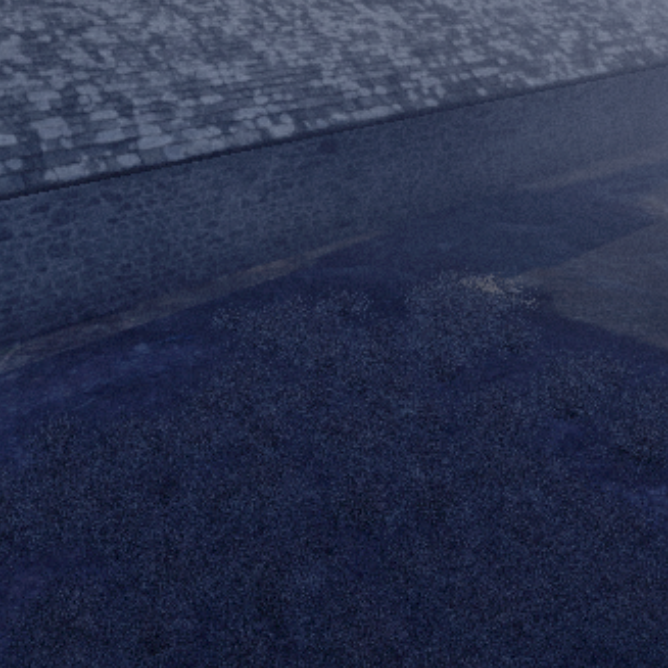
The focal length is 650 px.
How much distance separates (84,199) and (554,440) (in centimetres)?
888

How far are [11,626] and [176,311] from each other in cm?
771

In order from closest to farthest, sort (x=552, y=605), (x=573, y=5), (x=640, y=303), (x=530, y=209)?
1. (x=552, y=605)
2. (x=640, y=303)
3. (x=530, y=209)
4. (x=573, y=5)

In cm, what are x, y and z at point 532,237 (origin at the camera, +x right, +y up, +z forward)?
(453, 235, 1643)

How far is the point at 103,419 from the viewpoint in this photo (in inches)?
370

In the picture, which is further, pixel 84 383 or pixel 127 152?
pixel 127 152

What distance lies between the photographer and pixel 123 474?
25.4ft

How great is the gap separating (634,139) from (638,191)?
18.3 ft

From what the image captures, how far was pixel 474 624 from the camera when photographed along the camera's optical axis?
609cm

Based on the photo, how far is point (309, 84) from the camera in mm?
15341

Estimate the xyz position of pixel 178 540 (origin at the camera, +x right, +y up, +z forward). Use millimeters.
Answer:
(-1606, -2062, 6582)

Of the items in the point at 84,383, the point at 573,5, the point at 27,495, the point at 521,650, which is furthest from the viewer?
the point at 573,5

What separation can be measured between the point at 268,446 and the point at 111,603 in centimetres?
296

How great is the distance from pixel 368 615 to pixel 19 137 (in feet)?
32.7

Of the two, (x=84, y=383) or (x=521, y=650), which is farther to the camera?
(x=84, y=383)

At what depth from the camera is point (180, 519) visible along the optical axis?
7381 mm

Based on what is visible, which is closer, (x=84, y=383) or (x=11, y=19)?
(x=84, y=383)

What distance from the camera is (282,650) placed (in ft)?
20.3

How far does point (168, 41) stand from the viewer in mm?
13899

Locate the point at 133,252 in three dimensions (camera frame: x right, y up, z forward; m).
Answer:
(-4.15, 1.69, 12.84)

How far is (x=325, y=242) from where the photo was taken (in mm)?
16311

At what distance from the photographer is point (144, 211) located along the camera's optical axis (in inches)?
499

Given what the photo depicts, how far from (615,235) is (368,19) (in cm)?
840
